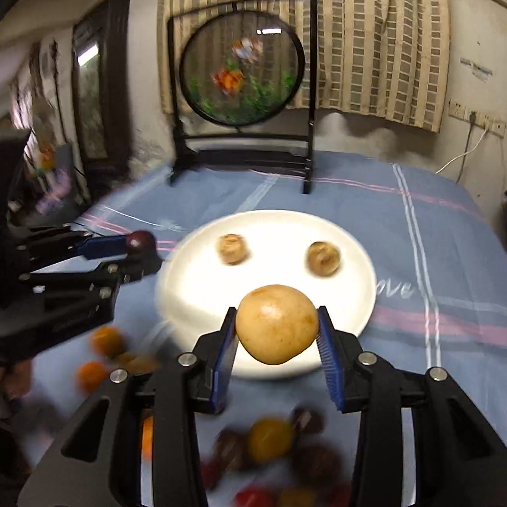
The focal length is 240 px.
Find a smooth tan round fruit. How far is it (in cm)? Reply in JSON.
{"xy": [277, 324], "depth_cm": 9.5}
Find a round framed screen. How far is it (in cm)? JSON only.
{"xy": [243, 74], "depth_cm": 42.1}
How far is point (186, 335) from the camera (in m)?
0.22
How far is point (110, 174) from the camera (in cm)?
133.0
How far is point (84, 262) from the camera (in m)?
0.33
